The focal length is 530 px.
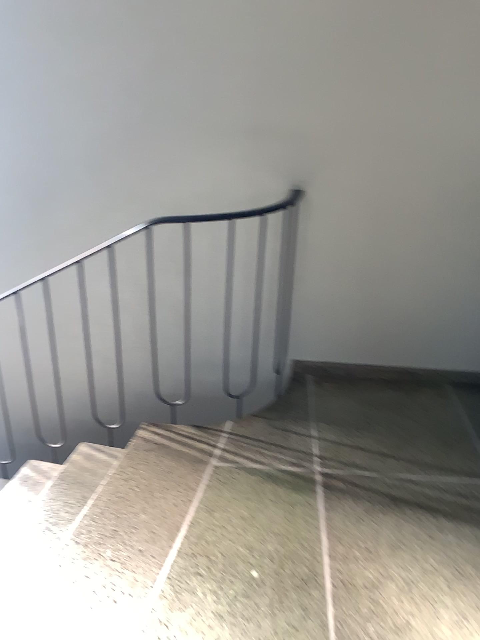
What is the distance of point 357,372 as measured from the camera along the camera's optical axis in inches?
105

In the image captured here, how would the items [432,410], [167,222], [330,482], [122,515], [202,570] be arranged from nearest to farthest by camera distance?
[202,570]
[122,515]
[330,482]
[167,222]
[432,410]

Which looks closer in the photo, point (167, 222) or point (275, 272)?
point (167, 222)

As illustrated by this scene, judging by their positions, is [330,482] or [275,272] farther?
[275,272]

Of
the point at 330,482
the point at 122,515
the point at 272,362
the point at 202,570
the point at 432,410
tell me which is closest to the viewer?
the point at 202,570

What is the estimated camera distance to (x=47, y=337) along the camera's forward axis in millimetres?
2713

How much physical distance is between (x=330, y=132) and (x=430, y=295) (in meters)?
0.87

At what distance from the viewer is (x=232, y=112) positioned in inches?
86.0

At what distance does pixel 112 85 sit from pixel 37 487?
68.7 inches

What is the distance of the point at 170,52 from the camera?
211 centimetres

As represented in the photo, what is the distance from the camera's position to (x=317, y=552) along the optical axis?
172 centimetres

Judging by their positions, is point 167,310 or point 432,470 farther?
point 167,310

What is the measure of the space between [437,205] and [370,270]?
0.40 m

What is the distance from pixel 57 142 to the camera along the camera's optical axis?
7.54ft

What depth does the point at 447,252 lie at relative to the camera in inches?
93.0

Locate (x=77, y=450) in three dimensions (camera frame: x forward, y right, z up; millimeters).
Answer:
(2414, -741, -597)

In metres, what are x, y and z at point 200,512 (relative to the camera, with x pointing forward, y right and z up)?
(1.86, -0.14, -0.68)

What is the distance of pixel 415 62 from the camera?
2.05m

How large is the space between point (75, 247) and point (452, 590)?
204cm

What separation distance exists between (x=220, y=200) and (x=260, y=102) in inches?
17.3

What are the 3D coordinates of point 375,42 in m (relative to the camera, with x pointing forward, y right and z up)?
(2.03, 0.51, 1.05)

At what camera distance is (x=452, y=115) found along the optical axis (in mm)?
2121

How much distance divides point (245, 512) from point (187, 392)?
1019 millimetres
